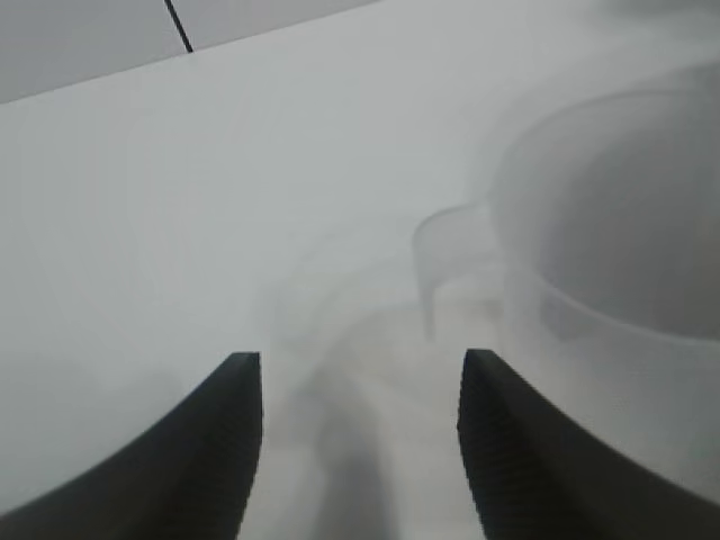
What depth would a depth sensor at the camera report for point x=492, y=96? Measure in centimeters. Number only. 29.1
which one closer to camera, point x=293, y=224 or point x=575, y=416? point x=575, y=416
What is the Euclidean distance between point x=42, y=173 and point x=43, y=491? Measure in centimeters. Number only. 18.1
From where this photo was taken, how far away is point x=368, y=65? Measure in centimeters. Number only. 33.1
